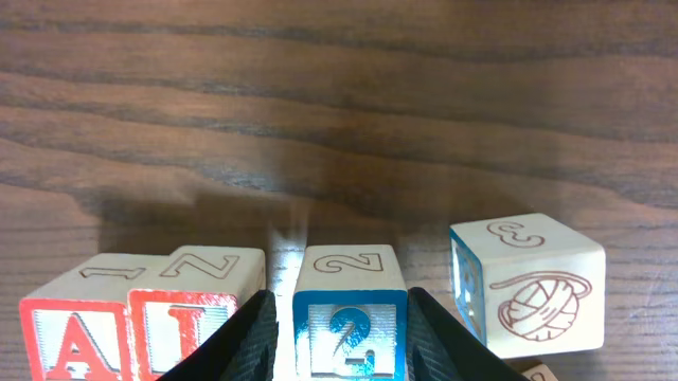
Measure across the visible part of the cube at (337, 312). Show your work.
Real size: about 2.8 cm
Endpoints: (293, 312), (406, 312)
Apparent size = 406 - 293 = 113 px
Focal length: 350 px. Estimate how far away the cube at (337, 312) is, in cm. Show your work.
Distance = focal length * real size / apparent size = 350 * 2.8 / 113 = 8.7 cm
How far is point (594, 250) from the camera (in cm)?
8.4
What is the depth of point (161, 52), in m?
0.105
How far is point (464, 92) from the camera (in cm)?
10.5
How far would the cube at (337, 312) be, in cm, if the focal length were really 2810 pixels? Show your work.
Distance = focal length * real size / apparent size = 2810 * 2.8 / 113 = 69.6 cm
